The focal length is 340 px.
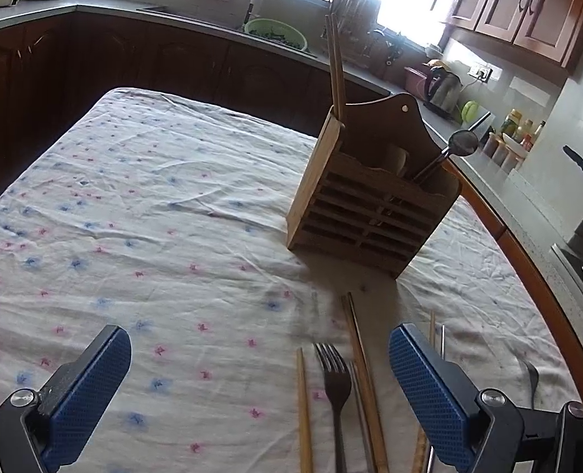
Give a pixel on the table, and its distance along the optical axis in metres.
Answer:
(139,223), 0.299 metres

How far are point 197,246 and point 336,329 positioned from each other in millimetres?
147

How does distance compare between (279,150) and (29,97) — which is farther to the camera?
(29,97)

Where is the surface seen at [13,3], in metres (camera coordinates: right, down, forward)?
(-1.029, -0.902, 0.753)

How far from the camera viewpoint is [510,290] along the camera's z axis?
49.6cm

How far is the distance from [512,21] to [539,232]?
947 millimetres

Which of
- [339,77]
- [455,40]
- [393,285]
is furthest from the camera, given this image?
[455,40]

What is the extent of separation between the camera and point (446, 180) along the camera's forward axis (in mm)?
342

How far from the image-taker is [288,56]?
1263 millimetres

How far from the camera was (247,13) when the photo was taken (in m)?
1.465

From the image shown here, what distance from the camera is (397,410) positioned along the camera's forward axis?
0.251 metres

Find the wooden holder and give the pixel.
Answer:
[371, 195]

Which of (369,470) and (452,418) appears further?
(369,470)

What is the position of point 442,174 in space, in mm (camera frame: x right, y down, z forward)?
(168, -67, 352)

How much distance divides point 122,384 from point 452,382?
0.190 meters

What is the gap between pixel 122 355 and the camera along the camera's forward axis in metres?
0.097

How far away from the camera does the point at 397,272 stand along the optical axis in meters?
0.390

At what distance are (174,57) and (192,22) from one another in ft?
0.564

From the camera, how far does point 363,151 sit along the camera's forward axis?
1.169 feet

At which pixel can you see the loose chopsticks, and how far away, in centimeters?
[307, 468], 18.7 centimeters
